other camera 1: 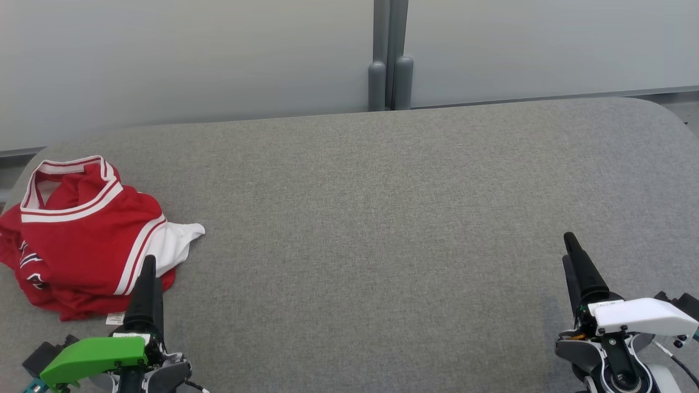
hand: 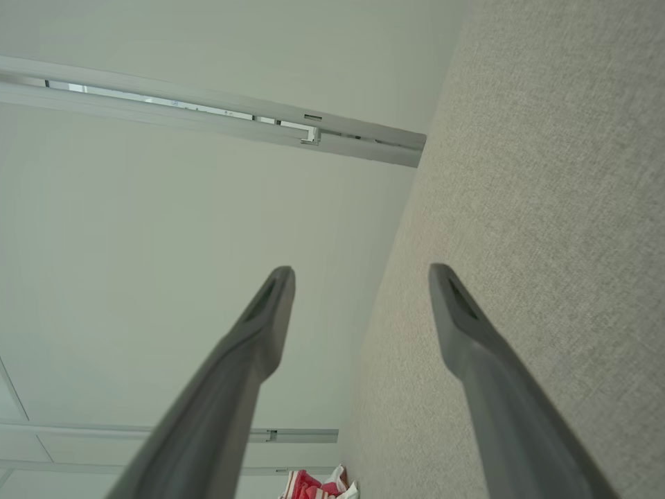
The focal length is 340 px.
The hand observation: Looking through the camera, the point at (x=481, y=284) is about 22 cm away.
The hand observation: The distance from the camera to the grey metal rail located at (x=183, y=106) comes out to 67 cm.
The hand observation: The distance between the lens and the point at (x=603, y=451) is 13 cm.
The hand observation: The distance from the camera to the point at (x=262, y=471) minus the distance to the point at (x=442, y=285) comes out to 97 cm.
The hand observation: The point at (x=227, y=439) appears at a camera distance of 6 cm.
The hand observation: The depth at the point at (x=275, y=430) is 120 cm.
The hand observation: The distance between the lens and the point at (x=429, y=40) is 63 cm.
